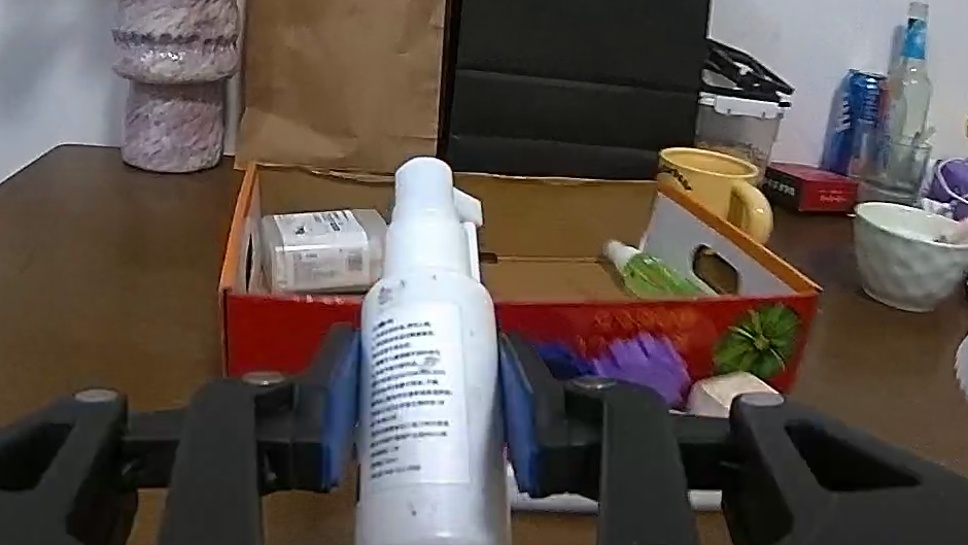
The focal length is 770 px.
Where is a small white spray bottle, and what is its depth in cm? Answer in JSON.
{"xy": [433, 421], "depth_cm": 12.3}
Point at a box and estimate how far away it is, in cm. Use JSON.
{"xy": [547, 277], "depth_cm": 57.5}
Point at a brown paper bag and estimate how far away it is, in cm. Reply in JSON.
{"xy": [346, 2], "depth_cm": 76.1}
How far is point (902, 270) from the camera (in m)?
0.54
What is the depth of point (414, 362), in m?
0.13
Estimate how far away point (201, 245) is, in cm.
57.3
